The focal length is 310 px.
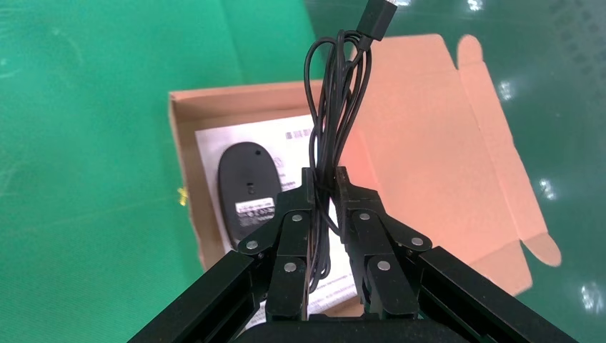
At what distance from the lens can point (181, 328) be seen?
0.071m

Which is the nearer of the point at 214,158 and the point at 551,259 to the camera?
the point at 214,158

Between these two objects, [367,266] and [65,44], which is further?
[65,44]

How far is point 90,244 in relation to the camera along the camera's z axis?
0.237 metres

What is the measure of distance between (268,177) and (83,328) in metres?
0.181

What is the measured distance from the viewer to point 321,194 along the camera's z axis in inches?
5.96

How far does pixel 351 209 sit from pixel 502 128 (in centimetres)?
39.7

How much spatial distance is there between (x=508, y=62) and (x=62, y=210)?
1.925 feet

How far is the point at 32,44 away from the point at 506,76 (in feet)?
1.860

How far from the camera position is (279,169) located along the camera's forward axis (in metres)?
0.320

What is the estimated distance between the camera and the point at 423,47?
391mm

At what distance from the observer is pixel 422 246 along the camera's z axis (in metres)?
0.098

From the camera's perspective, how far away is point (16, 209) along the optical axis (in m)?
0.226

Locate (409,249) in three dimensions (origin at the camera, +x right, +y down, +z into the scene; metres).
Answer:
(0.033, 0.023, 0.098)

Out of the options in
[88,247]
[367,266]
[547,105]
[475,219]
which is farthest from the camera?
[547,105]

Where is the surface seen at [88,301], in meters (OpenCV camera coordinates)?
(-0.159, 0.093, 0.227)

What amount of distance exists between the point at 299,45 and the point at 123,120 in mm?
213

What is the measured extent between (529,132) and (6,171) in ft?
1.943

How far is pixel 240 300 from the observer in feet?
0.294

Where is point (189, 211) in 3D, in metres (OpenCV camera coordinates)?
(-0.097, 0.031, 0.260)

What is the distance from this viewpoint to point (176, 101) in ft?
0.858

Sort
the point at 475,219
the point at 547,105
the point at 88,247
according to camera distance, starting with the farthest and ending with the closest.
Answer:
the point at 547,105
the point at 475,219
the point at 88,247

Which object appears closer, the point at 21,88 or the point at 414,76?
the point at 21,88
